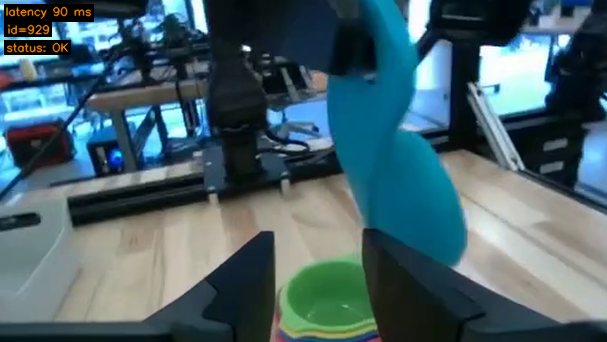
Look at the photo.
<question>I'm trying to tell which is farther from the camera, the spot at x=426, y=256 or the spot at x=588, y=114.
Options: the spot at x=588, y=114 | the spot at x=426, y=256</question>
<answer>the spot at x=588, y=114</answer>
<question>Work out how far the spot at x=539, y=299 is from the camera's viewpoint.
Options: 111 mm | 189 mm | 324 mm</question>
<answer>324 mm</answer>
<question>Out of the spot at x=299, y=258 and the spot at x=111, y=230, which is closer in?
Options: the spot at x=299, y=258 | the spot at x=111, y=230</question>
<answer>the spot at x=299, y=258</answer>
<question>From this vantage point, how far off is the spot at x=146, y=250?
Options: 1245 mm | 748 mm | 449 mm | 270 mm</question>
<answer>449 mm</answer>
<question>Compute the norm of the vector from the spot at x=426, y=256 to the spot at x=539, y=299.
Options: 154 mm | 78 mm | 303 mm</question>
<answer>303 mm</answer>
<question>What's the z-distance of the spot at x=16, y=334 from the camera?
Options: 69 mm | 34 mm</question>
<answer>34 mm</answer>
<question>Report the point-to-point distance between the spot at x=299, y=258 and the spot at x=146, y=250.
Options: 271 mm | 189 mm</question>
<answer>189 mm</answer>
